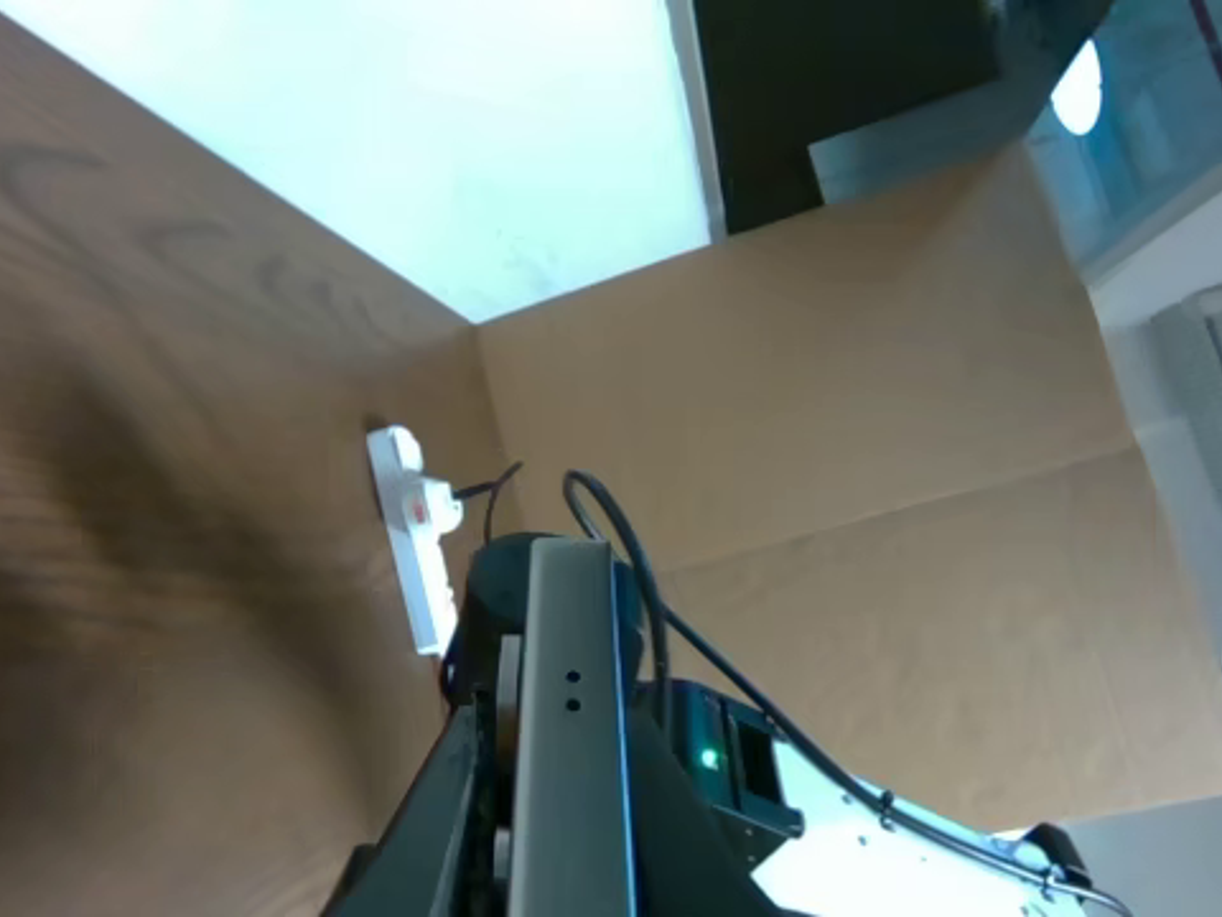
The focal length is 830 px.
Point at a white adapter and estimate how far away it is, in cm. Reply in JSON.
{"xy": [421, 505], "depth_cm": 72.9}
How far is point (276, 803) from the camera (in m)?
0.496
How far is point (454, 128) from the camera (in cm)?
70.6
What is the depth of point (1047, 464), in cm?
97.5
